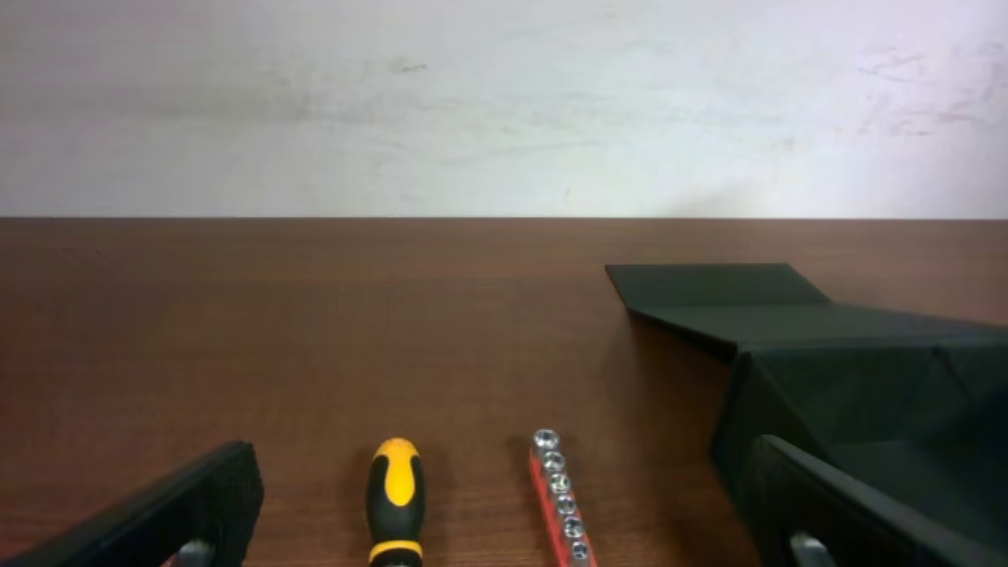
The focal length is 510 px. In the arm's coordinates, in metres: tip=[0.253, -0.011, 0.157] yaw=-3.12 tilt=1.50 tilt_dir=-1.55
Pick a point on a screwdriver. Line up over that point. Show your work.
Screwdriver: at (397, 498)
Where the gripper would land: below the picture
Offset right in the picture ~ -0.046 m
Offset up in the picture ~ 0.098 m
Picture right, in the arm's axes = (cos(yaw), sin(yaw)) = (cos(-3.12), sin(-3.12)) = (-1.000, -0.022)
Picture up, in the arm's axes = (-sin(yaw), cos(yaw)) = (0.022, -1.000)
Move = offset right * picture right + offset up * picture up = -0.046 * (-1.000, -0.022) + 0.098 * (0.022, -1.000) = (0.048, -0.097) m
Goal = tip + move = (0.253, -0.011) + (0.048, -0.097) = (0.301, -0.108) m
Length of the move = sqrt(0.048**2 + (-0.097)**2) = 0.108 m
Lined up to begin with (within 0.02 m)? 0.108 >= 0.02, so no
